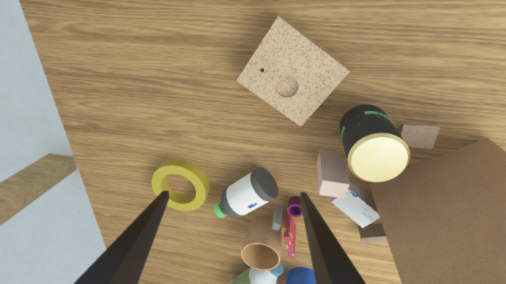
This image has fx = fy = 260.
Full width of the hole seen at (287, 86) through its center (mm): 33 mm
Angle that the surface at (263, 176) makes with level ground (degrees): 90°
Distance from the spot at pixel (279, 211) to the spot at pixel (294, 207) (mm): 32 mm
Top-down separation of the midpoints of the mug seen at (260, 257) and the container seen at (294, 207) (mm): 101 mm
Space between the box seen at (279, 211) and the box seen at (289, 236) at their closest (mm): 6 mm
